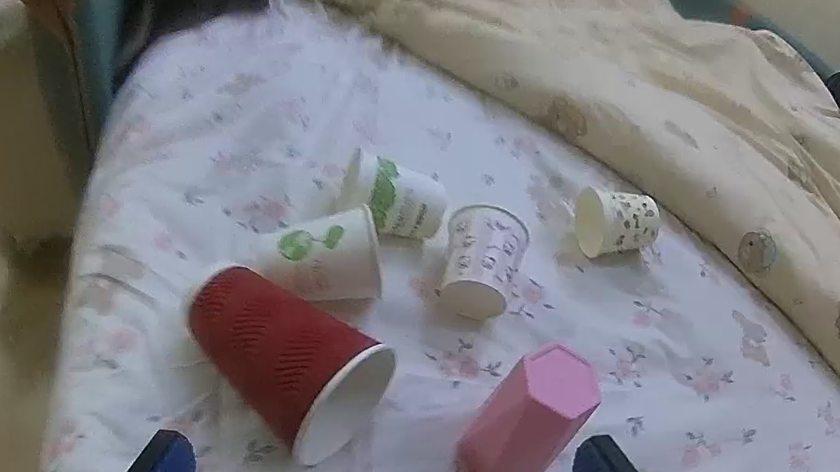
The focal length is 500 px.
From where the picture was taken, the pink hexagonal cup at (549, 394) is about 25.9 cm away.
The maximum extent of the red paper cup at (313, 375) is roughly 13.7 cm.
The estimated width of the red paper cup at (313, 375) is 6.9 cm.
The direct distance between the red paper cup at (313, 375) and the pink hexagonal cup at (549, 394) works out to 12.7 cm.
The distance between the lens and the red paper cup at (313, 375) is 25.7 cm.
